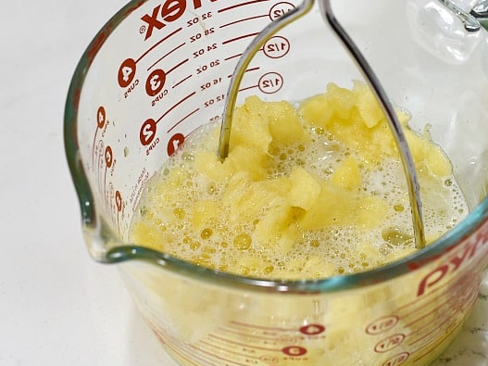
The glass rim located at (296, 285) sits 14.8 inches from the camera.
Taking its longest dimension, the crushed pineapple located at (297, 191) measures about 4.7 inches.
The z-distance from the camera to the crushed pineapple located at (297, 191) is 18.5 inches.
